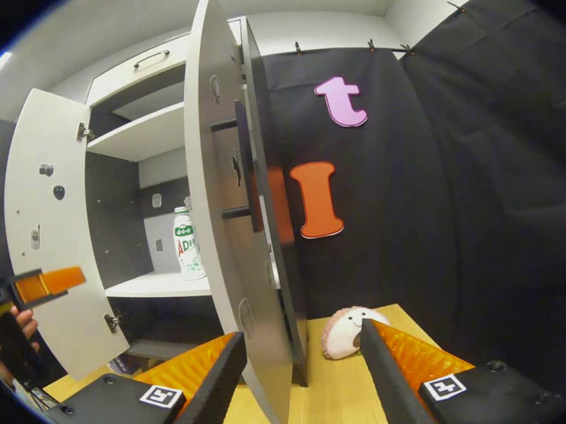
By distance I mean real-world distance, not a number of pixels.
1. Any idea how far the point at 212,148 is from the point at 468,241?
981 millimetres
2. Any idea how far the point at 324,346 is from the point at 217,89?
745 millimetres
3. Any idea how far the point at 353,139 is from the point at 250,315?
853 millimetres
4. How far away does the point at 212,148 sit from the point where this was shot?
238 millimetres
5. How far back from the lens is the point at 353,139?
901 millimetres
